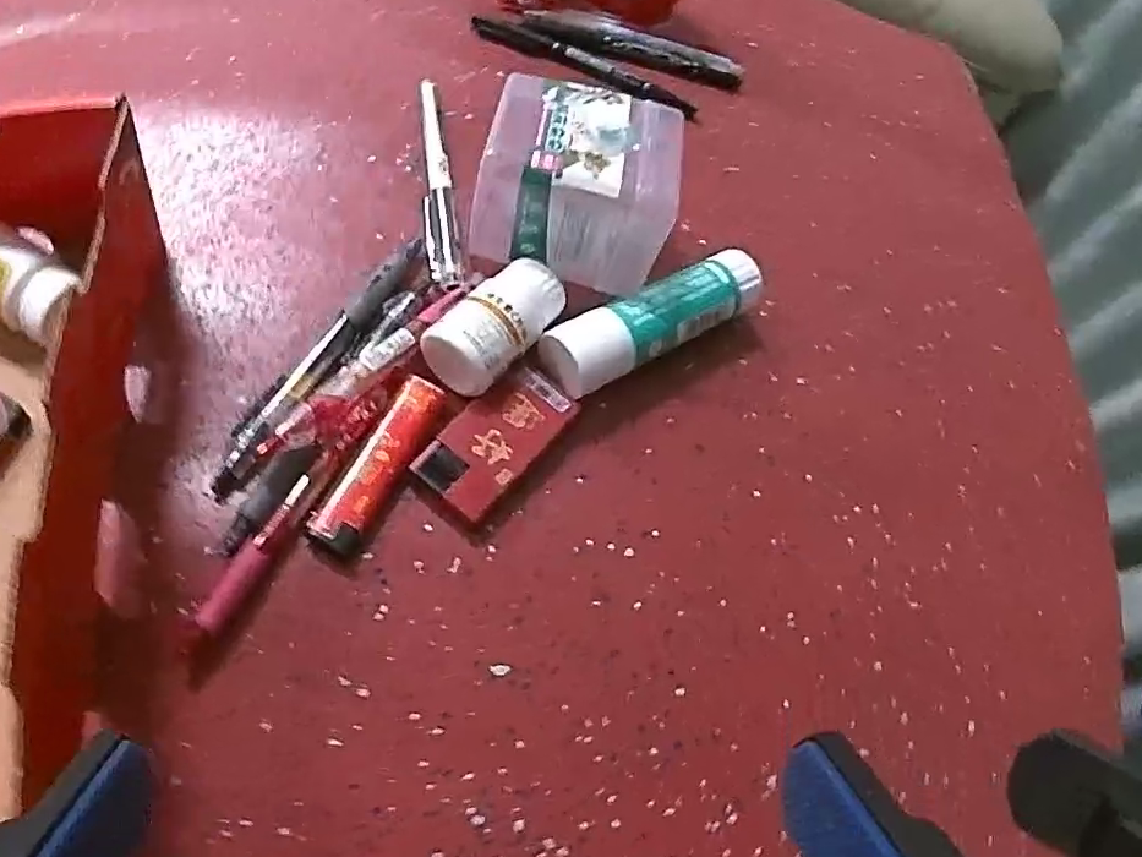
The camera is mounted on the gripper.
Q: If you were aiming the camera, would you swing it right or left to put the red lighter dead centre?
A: left
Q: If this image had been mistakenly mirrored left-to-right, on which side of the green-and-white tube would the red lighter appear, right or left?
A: right
